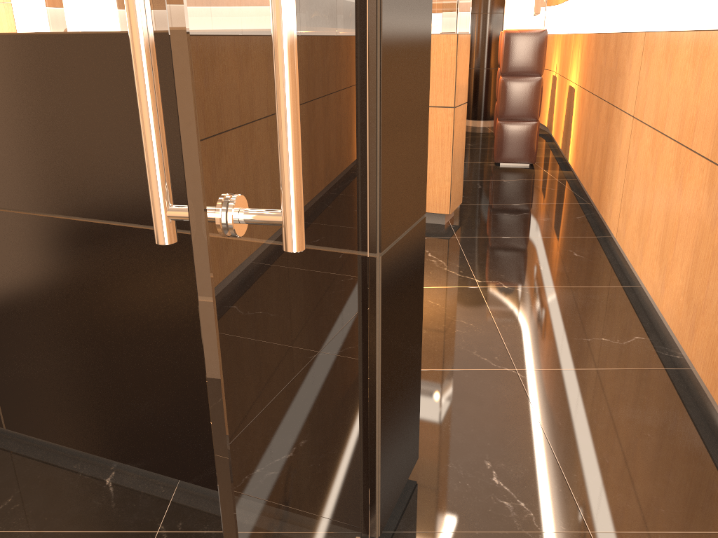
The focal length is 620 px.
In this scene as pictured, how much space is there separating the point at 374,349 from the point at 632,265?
2739 mm

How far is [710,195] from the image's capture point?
8.46ft

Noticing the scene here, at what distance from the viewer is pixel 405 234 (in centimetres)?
169

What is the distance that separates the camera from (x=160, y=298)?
183 centimetres

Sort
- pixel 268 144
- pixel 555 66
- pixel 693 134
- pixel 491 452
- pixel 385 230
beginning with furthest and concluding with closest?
1. pixel 555 66
2. pixel 693 134
3. pixel 491 452
4. pixel 385 230
5. pixel 268 144

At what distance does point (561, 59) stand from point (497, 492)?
7497mm

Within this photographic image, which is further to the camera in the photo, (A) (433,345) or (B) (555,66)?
(B) (555,66)

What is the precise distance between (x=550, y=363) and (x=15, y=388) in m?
2.23

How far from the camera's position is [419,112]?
1.67m

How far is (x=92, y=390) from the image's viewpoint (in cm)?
209

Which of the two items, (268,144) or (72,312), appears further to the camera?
(72,312)

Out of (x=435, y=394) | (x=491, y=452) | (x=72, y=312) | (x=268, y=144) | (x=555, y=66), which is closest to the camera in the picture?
(x=268, y=144)

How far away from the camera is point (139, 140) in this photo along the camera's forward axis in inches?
65.7

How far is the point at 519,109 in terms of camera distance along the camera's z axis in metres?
7.03

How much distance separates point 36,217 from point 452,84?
11.1 feet

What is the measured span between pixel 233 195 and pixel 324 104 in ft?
1.36

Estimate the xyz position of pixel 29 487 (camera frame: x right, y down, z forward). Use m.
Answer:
(-1.13, 0.75, 2.12)

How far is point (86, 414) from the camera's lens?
7.02ft

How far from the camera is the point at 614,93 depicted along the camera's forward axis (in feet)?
15.3

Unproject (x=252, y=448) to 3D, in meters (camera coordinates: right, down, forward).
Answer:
(-0.13, 0.22, 0.78)

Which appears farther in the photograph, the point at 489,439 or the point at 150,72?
the point at 489,439

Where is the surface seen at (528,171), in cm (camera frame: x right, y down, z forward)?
(191, -110, 700)

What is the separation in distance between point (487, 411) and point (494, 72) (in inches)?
342
